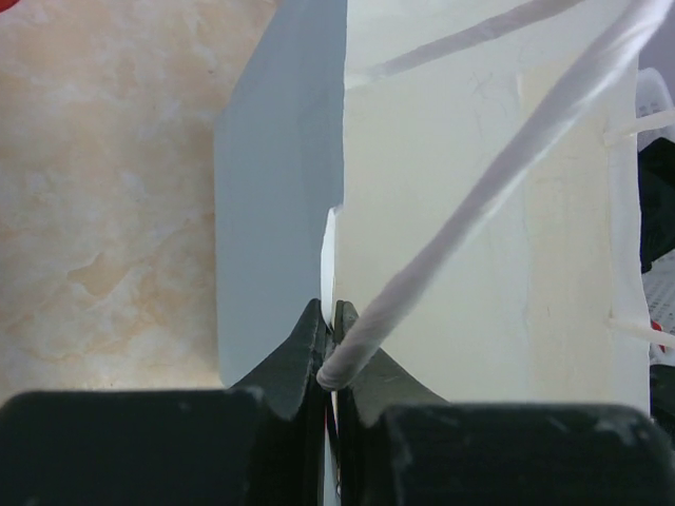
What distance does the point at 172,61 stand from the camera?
388mm

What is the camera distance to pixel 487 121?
0.889ft

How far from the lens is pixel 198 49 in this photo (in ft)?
1.317

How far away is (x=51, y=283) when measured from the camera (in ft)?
1.062

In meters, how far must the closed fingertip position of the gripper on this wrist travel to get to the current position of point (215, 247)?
0.258

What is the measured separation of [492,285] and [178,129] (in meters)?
0.283

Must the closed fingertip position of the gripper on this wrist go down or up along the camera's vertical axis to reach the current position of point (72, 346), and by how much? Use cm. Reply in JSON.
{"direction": "down", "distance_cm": 4.9}

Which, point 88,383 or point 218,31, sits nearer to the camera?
point 88,383

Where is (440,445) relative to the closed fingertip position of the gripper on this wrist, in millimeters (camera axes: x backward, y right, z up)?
(118, 9, 6)

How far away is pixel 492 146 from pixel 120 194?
27.6 cm

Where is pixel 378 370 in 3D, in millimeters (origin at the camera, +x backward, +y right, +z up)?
(-89, 8, -23)

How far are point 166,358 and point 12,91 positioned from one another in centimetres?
22.8

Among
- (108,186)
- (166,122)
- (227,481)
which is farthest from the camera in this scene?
(166,122)

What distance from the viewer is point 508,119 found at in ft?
0.890

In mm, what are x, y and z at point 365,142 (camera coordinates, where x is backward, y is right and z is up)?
(-264, 16, 64)

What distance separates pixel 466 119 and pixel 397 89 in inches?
1.78

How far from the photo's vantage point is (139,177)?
36.4 centimetres

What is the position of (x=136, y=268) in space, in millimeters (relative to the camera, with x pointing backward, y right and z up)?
(-355, -158, -12)

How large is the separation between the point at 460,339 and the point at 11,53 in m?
0.371

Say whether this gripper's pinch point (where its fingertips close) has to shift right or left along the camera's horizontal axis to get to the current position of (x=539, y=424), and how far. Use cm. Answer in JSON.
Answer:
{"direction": "right", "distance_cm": 1.6}

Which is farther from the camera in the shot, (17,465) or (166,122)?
(166,122)

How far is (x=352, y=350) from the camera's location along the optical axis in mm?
95

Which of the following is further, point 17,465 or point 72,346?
point 72,346

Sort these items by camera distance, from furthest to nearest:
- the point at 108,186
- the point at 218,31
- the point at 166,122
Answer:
the point at 218,31 → the point at 166,122 → the point at 108,186

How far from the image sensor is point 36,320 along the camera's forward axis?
0.317 m

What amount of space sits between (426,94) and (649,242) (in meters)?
0.409

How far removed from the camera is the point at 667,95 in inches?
25.61
